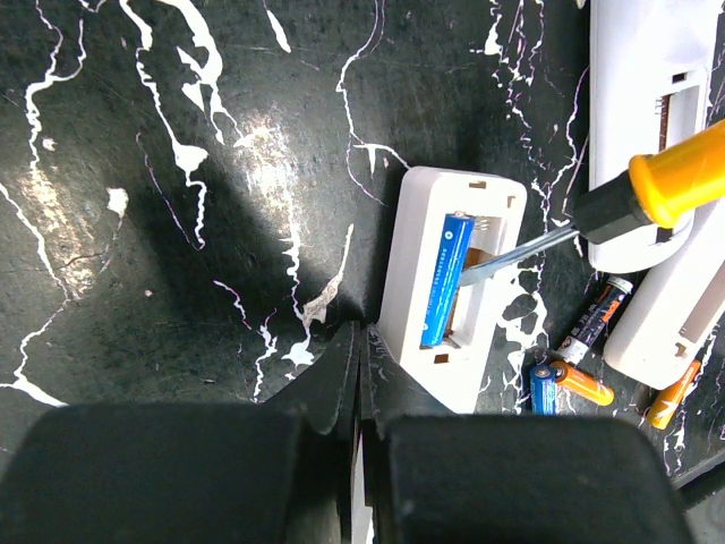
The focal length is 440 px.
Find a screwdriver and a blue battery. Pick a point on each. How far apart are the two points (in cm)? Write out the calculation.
Screwdriver: pixel (665, 184), depth ~ 9.7 cm
Blue battery: pixel (459, 226), depth ~ 12.9 cm
Gap in the image plane ~ 4.0 cm
Depth gap = 12.9 - 9.7 = 3.2 cm
Total distance = sqrt(gap in the image plane**2 + depth gap**2) = sqrt(4.0**2 + 3.2**2) = 5.1 cm
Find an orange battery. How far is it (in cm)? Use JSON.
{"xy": [570, 379], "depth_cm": 19.5}
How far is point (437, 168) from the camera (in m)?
0.144
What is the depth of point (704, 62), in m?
0.149
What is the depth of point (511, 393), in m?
0.197
